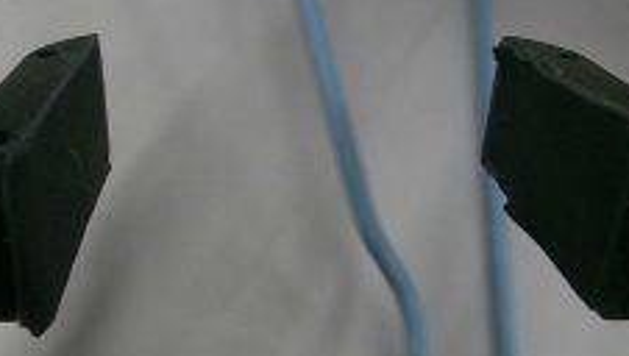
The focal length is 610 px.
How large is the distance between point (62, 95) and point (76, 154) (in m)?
0.010

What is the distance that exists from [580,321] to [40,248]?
0.125 meters

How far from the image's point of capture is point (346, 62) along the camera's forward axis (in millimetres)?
152

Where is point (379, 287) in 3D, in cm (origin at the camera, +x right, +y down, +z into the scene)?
(1.4, 2.4, 13.9)

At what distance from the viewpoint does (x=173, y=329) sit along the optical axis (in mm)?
123

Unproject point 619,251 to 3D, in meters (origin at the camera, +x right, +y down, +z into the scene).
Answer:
(0.041, 0.010, 0.087)

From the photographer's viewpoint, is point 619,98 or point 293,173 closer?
point 619,98

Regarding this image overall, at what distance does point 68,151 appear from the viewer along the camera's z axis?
0.086m

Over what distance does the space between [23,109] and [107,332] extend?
2.26 inches

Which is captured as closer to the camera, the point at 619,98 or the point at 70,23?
the point at 619,98

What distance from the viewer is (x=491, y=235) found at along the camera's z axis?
0.495 feet

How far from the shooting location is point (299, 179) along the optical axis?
140 mm

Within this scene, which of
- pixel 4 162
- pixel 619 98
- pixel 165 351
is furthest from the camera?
pixel 165 351

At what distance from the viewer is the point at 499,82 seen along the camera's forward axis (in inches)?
4.40

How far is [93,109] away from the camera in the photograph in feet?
0.320

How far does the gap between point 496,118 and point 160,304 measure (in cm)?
7.5

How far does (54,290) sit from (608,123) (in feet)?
0.265

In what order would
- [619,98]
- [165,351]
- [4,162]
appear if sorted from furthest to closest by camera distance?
1. [165,351]
2. [619,98]
3. [4,162]

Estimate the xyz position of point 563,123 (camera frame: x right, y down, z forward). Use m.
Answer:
(0.038, -0.008, 0.095)

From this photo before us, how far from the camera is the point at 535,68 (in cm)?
10.1

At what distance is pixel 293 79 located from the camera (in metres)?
0.146
